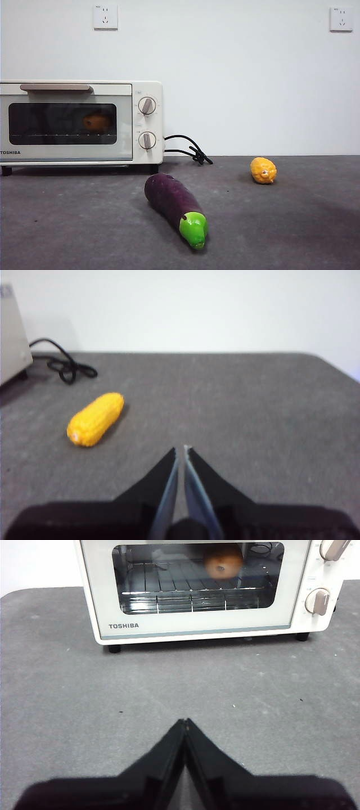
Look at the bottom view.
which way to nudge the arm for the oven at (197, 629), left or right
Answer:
It's right for the oven at (197, 629).
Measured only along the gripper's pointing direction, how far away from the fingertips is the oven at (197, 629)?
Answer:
Roughly 28.1 centimetres.
